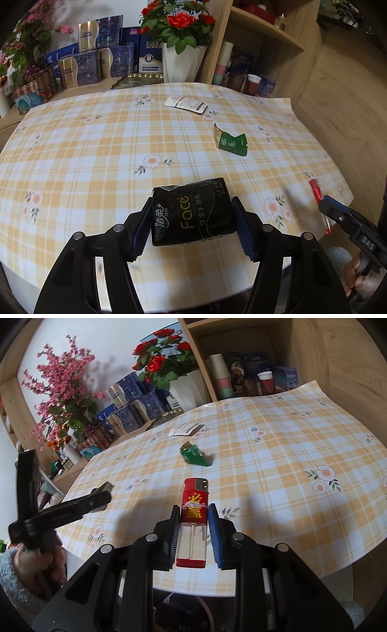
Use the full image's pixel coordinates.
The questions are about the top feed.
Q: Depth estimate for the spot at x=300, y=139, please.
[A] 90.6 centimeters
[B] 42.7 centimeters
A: B
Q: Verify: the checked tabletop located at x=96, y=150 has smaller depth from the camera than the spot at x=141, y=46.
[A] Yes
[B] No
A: A
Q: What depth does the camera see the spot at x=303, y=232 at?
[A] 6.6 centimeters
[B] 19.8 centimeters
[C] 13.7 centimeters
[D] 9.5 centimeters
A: B
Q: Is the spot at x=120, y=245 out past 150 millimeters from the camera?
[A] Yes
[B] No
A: B
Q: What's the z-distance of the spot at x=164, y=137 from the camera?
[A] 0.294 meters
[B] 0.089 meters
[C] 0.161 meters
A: A
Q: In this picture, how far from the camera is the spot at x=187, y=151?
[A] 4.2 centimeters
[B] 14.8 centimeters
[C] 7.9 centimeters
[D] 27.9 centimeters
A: D
